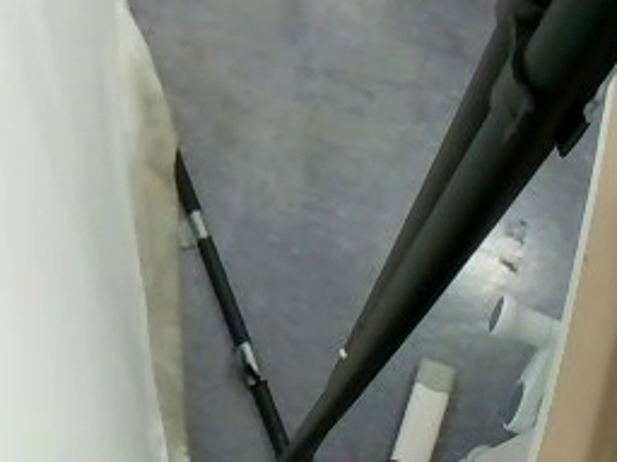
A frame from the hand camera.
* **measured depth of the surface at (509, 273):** 147 centimeters.
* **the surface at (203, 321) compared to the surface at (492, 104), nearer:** The surface at (492, 104).
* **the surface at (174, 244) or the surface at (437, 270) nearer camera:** The surface at (437, 270).
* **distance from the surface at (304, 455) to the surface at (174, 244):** 52 centimeters.
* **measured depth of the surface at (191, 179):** 144 centimeters.
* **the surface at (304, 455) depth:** 98 centimeters.
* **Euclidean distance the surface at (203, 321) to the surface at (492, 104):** 112 centimeters.
